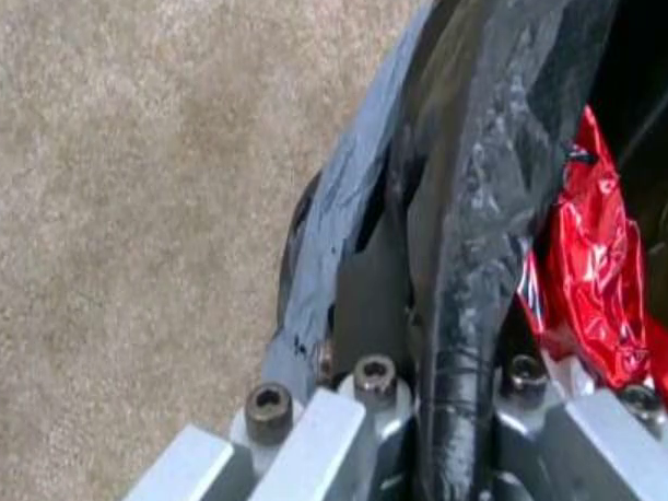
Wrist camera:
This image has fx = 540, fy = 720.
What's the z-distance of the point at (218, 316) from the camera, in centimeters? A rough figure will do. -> 35 cm
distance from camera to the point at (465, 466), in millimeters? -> 84 mm
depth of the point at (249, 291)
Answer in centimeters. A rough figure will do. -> 36 cm
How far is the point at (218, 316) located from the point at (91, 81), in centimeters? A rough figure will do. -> 13 cm
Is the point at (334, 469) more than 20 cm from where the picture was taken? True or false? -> false
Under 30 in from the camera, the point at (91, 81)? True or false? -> true
